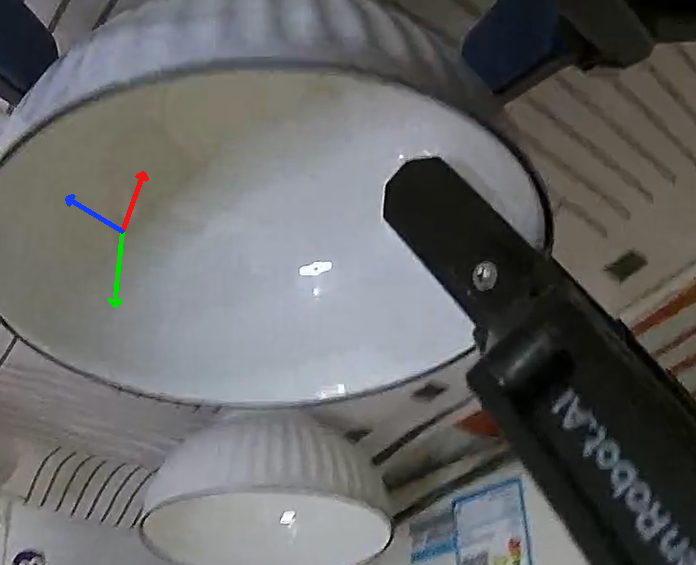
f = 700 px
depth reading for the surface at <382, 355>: 17 cm.
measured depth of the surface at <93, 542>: 43 cm.
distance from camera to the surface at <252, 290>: 17 cm.
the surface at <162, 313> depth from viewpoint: 17 cm.
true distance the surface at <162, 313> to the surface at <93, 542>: 33 cm.
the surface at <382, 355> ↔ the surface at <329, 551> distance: 22 cm.
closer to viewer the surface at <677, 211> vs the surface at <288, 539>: The surface at <677, 211>.
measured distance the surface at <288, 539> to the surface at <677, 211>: 25 cm.
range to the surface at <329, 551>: 35 cm.
